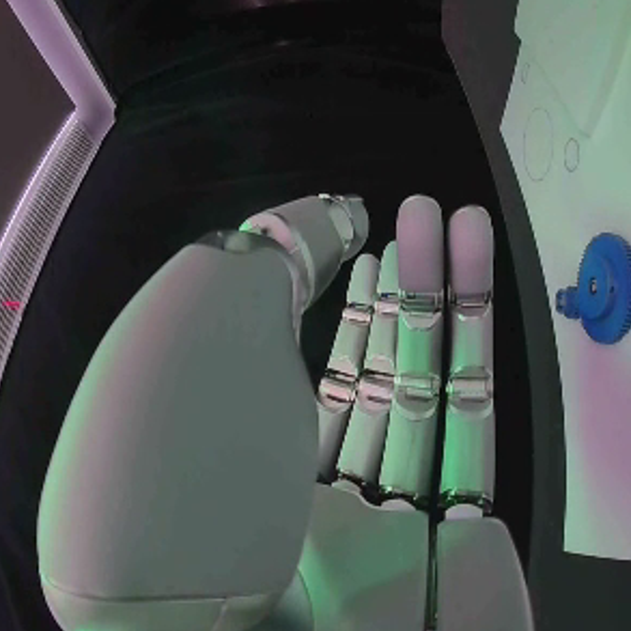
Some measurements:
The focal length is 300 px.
(1) What's the range from the camera to the surface at <91, 134>? I need it in cm. Answer in a sentence.
Solution: Its depth is about 123.0 cm.
(2) What's the depth to the surface at <151, 263>? I need it in cm. Answer in a sentence.
Solution: I'd estimate 83.9 cm.
(3) how much deeper in the frame is the surface at <179, 35> than the surface at <166, 240>
I need it in cm. Tell me briefly.
Solution: 22.3 cm more distance.
(4) Depth estimate for the surface at <278, 59>, please. I need it in cm. Tell me briefly.
Solution: Roughly 101.8 cm.
